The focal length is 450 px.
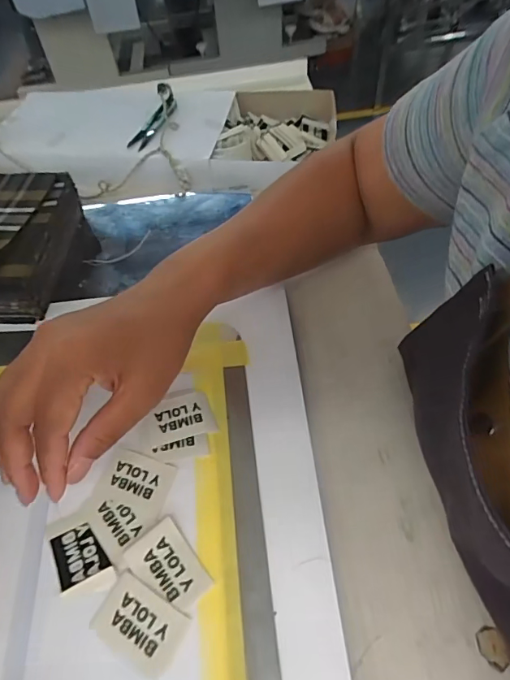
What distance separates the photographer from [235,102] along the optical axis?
568 mm

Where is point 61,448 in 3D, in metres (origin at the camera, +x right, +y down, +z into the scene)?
(-0.103, 0.057, 0.234)

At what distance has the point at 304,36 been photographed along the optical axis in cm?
247.5

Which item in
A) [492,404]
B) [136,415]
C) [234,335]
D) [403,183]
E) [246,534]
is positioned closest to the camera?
[492,404]

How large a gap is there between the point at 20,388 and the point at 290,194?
238 millimetres

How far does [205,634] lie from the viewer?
24.8 centimetres

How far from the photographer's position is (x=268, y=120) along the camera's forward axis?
58.3 cm

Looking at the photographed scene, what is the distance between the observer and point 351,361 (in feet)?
1.230

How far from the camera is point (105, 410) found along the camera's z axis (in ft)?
0.813

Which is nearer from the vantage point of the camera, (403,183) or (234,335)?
(403,183)

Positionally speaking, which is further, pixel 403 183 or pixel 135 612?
pixel 403 183

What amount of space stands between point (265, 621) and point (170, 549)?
6.8 cm

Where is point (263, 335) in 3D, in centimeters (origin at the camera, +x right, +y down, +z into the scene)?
(0.6, -0.3, 37.9)

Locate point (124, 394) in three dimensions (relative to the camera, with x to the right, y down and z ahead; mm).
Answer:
(-73, 30, 248)

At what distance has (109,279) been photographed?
42.5 cm

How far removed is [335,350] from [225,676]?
23.6 centimetres

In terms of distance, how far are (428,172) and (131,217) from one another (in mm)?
300

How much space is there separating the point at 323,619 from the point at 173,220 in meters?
0.375

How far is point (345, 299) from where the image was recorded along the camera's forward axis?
403mm

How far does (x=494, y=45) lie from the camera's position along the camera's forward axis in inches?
9.67

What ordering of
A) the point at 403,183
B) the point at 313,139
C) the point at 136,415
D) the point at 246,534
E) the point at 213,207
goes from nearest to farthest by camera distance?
the point at 136,415 → the point at 246,534 → the point at 403,183 → the point at 213,207 → the point at 313,139

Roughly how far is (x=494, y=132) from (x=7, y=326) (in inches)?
15.13

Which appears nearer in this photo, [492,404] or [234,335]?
[492,404]
